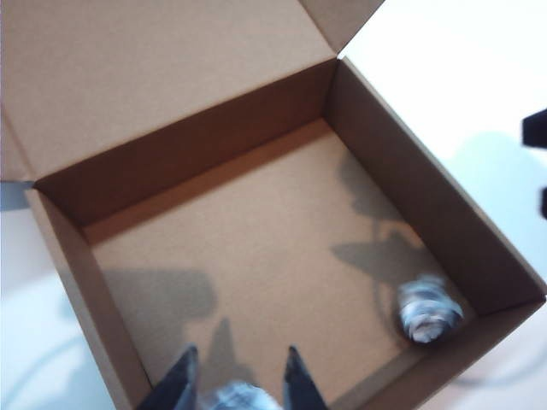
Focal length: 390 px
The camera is 251 mm above the tabletop.
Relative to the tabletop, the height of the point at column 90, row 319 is 61 mm.
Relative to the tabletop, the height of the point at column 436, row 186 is 53 mm.
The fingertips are 149 mm off the tabletop.
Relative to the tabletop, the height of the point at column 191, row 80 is 62 mm.
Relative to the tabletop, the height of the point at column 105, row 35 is 68 mm.
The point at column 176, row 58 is 64 mm above the tabletop.
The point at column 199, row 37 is 65 mm above the tabletop.
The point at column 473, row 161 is 0 mm above the tabletop.
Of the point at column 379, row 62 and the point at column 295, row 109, the point at column 379, row 62 is lower.
